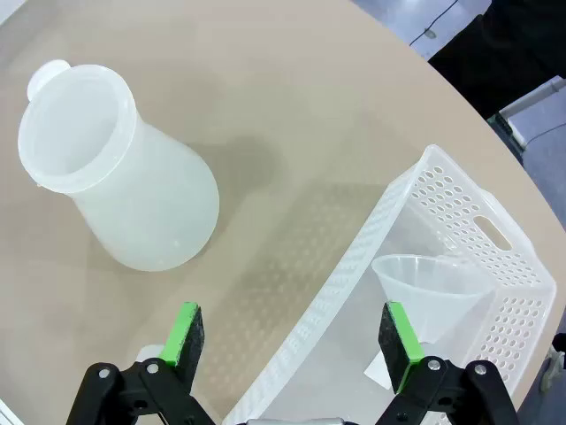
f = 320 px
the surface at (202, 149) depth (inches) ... 10
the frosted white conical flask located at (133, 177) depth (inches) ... 4
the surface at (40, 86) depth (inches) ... 9
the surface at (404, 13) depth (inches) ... 58
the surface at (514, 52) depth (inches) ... 20
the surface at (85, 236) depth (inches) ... 9
